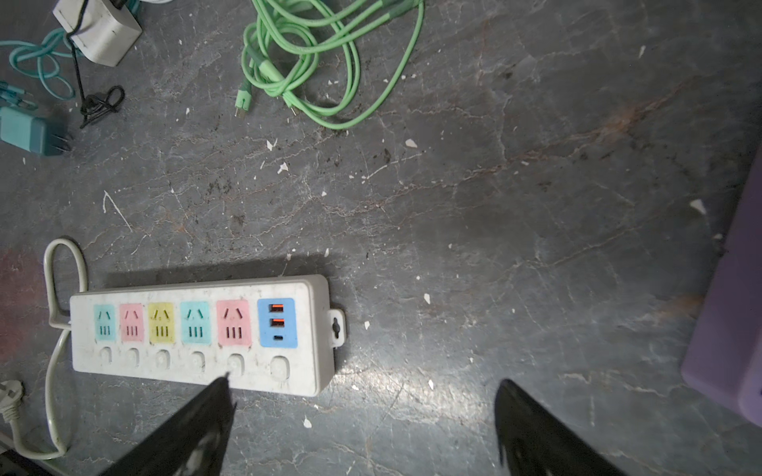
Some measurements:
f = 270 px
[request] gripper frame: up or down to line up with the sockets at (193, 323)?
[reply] It's down in the gripper's frame.
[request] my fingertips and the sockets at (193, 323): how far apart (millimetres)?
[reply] 195 mm from the fingertips.
